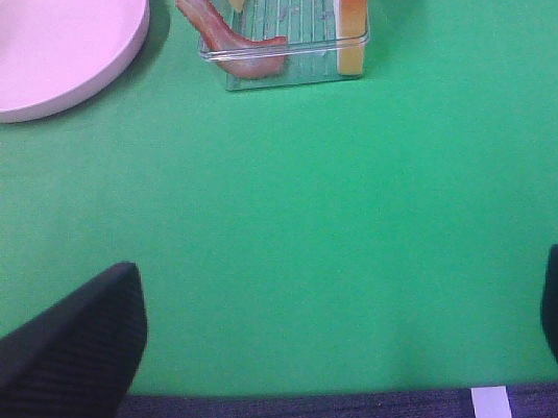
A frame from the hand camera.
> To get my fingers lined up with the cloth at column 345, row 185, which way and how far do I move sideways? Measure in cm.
1.3 right
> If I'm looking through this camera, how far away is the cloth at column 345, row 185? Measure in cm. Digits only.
37.6
